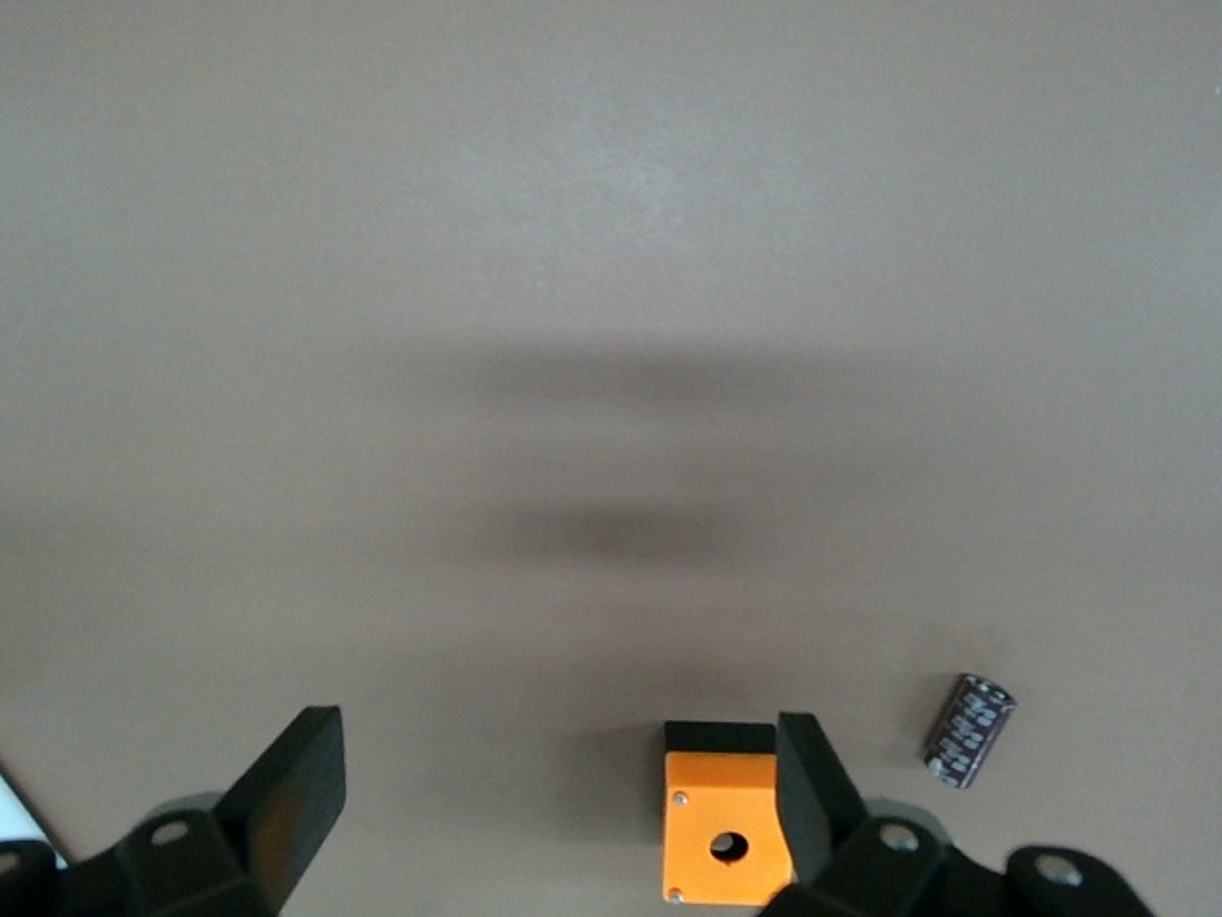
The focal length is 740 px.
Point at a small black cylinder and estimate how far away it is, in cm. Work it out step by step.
Position in the image: (970, 728)
Edges: (939, 778), (992, 681)
Size in pixels = √((992 − 939)² + (778 − 681)²) = 111 px
Physical size ≈ 6.6 cm
Distance from the camera = focal length × physical size / size in pixels = 740 × 6.6 / 111 = 44.0 cm
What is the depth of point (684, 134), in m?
0.376
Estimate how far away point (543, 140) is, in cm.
37.8
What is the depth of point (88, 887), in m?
0.102
